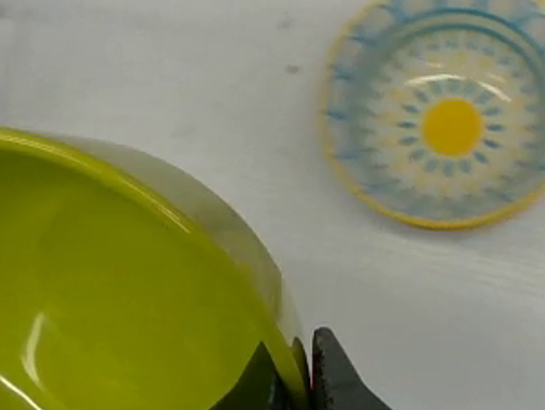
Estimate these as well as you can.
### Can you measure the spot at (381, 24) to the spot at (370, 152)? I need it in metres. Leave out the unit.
0.063

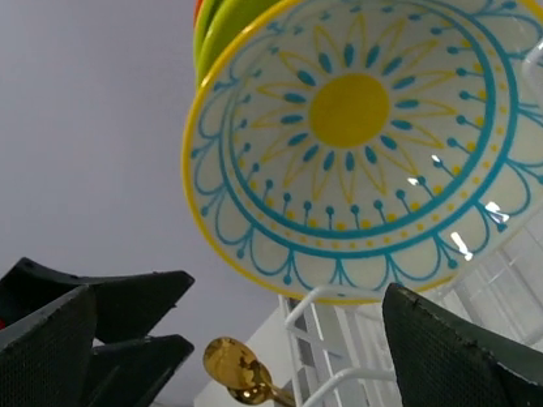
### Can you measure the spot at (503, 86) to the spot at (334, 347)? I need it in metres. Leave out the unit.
0.360

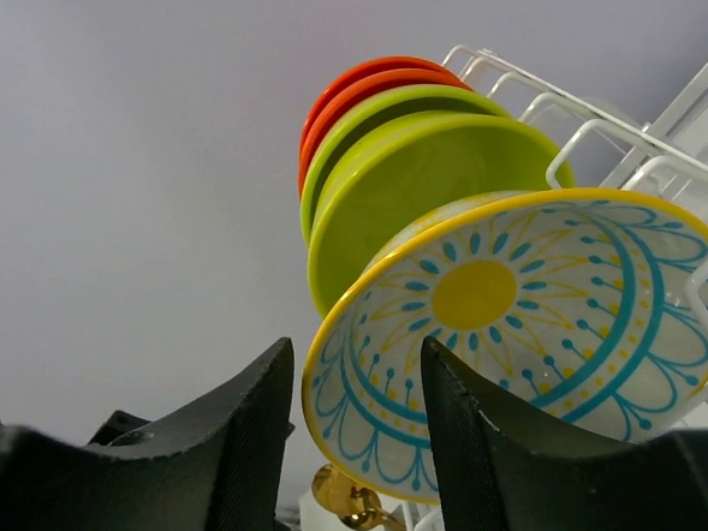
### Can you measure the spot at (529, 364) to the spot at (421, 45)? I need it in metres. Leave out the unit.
0.327

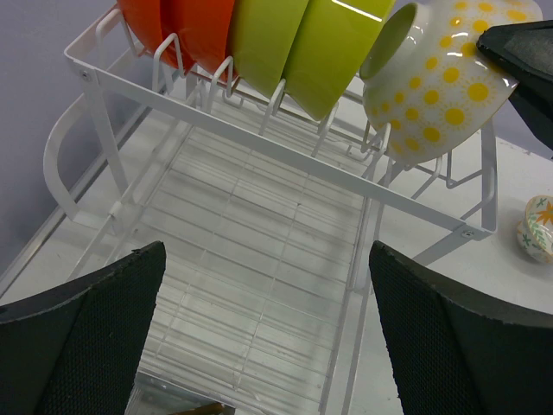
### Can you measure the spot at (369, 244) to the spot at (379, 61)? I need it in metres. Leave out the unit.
0.316

